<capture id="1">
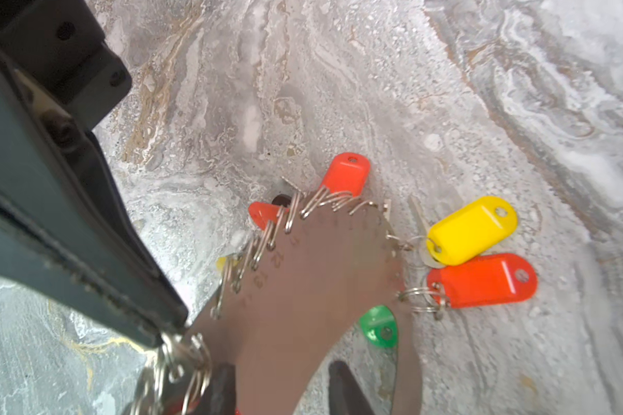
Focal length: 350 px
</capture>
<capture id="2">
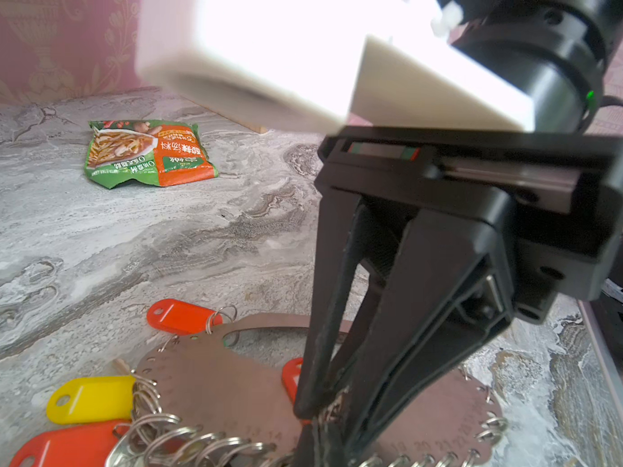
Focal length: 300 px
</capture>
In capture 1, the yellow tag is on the right.
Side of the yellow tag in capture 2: left.
